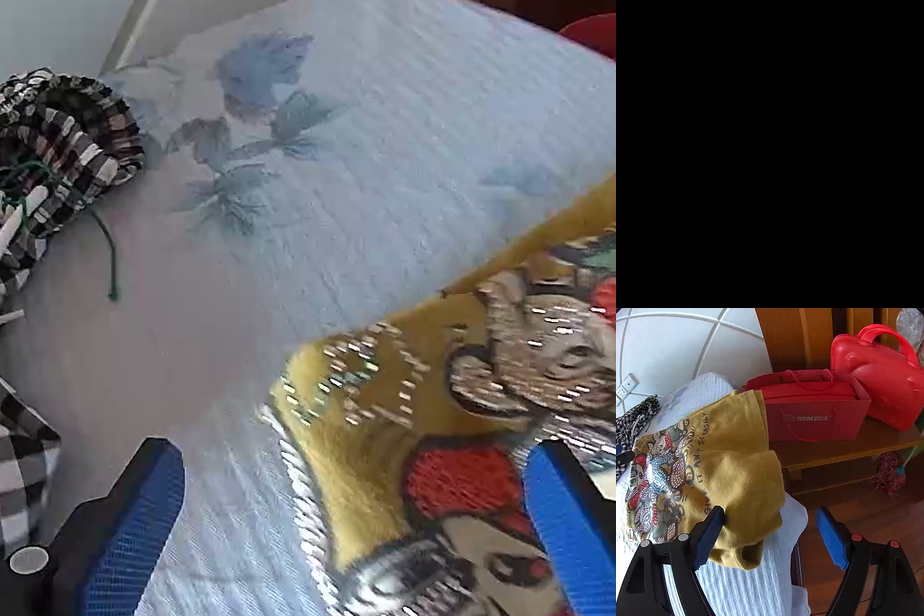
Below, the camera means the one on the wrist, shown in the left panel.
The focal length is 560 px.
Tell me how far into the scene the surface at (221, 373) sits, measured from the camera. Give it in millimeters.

That's 196mm.

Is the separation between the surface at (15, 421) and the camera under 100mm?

no

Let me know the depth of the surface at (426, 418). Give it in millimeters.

About 141mm.

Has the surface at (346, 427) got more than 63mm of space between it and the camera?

yes

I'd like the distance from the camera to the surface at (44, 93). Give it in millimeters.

Looks like 222mm.

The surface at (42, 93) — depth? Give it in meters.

That's 0.221m.

